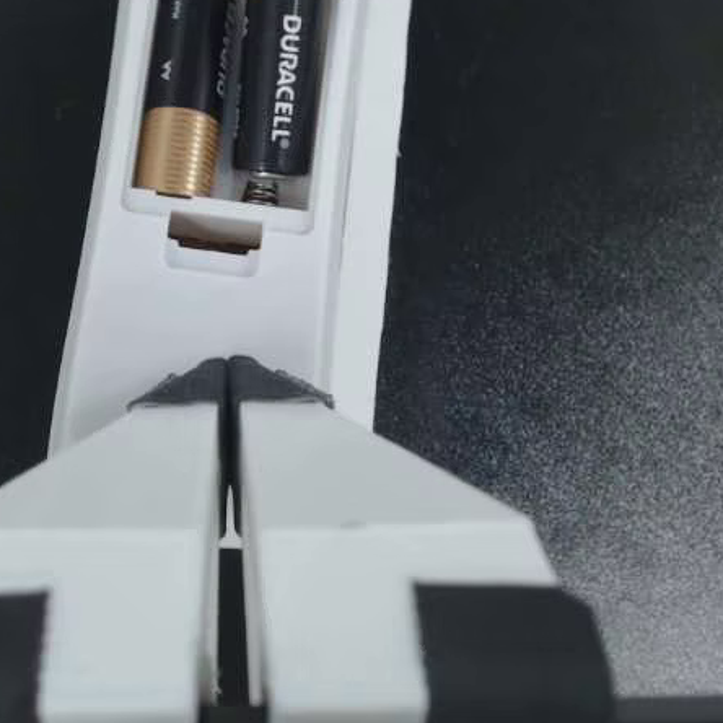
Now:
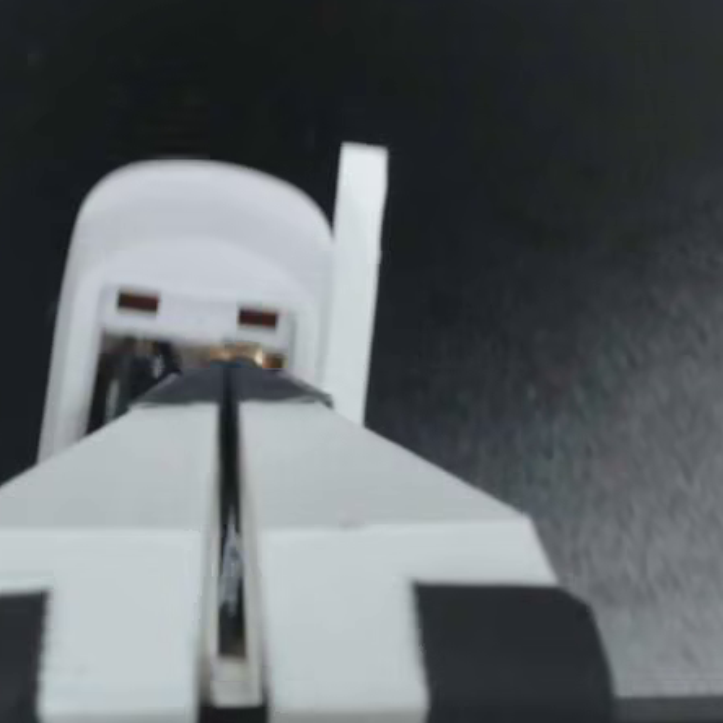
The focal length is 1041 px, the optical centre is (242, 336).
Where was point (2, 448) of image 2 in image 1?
[74, 63]
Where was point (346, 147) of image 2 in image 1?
out of view
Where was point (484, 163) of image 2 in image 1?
out of view
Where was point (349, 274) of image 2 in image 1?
out of view
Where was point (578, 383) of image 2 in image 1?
[608, 15]
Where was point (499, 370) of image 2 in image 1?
[534, 2]
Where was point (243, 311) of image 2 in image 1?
out of view
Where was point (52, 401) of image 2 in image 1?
out of view
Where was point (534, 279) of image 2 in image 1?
out of view
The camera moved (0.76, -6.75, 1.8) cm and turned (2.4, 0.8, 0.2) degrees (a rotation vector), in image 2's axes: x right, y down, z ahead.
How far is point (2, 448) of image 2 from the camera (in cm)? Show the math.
In image 1: (74, 63)
Lens distortion: small
Corrected for the turn = (74, 63) rotated by (-2.4, -0.8, -0.2) degrees = (60, 109)
Disparity in y = 109 - 448 = -339 px
Pixels from centre = 109 - 336 = -227 px
Depth = (focal length * move down - pixels from centre * move ahead) / disparity = (1041 * (-6.75) - (-227) * 1.8) / (-339) = (-7026.75 - (-408.6)) / (-339) = -6618.15 / (-339) = 19.5 cm
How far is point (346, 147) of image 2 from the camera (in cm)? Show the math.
In image 1: out of view, so can't triangulate
Estimated depth ~ 20.7 cm
